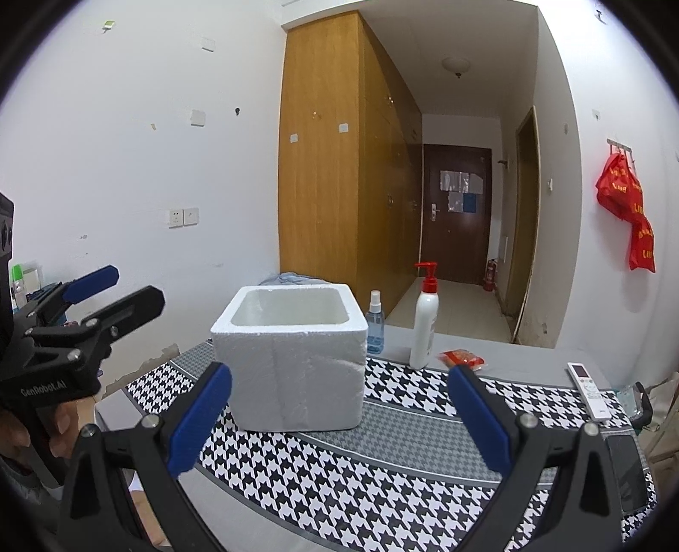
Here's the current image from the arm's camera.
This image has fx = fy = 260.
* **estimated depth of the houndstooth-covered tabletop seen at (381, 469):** 25 cm
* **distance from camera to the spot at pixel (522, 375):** 40 cm
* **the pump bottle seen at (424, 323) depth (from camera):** 44 cm
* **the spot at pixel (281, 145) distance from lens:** 162 cm
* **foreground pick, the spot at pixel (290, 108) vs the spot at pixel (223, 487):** The spot at pixel (223, 487)
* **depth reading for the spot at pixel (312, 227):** 167 cm
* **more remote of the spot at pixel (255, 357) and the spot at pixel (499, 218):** The spot at pixel (499, 218)
